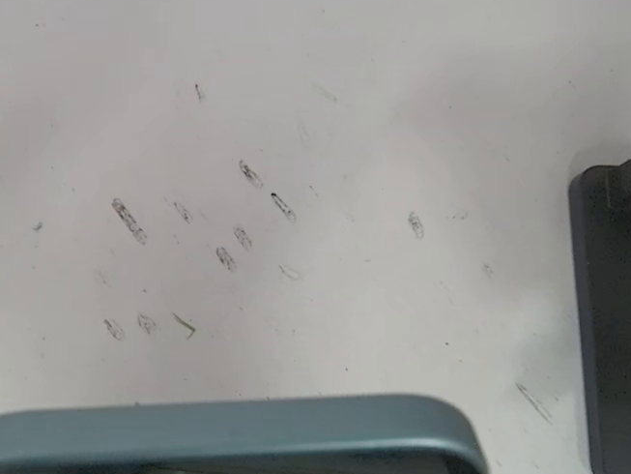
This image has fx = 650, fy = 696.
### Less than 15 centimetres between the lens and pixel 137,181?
No.

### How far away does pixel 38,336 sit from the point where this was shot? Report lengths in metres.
0.240 metres.

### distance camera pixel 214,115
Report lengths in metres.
0.271 metres.

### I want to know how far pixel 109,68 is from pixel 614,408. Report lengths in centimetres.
23.1 centimetres.

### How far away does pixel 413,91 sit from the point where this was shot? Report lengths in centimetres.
28.2 centimetres.

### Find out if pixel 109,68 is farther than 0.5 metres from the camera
No.

